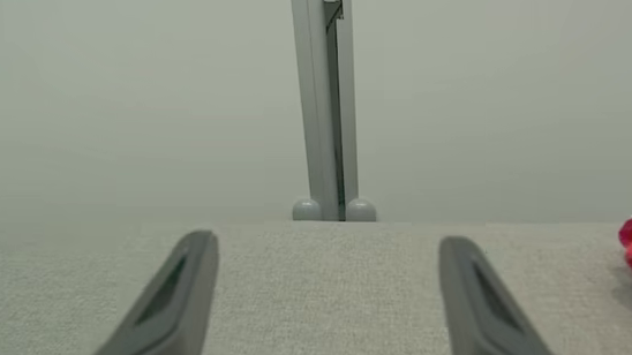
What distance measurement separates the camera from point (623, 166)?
2.082ft

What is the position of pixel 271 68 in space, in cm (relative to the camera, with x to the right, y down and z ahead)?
(-5.1, -12.6, 66.5)

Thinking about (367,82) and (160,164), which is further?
(160,164)

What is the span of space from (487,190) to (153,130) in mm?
420

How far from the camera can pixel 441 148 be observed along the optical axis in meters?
0.667

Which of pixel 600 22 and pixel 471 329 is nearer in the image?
pixel 471 329

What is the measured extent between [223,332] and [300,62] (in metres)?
0.419

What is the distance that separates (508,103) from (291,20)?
0.848 feet

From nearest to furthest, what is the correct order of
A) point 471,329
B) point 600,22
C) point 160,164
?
point 471,329 → point 600,22 → point 160,164

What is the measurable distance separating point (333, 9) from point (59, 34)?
0.329 metres

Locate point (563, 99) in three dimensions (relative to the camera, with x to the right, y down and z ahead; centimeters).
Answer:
(27.2, -8.6, 61.8)

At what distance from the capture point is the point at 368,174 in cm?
69.8

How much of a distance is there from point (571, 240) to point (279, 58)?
15.53 inches

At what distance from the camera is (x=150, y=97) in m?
0.704

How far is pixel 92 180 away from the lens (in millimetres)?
769

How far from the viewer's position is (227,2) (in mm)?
644

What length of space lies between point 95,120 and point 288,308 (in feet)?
1.679

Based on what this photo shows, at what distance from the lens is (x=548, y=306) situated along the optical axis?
0.305m

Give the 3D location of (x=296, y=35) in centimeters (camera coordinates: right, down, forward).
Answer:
(-2.1, -15.9, 64.5)

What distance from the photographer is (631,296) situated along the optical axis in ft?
1.017

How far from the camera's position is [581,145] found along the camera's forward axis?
63.5cm

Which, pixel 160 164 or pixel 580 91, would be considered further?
pixel 160 164

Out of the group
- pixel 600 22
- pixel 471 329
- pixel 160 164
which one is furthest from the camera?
pixel 160 164
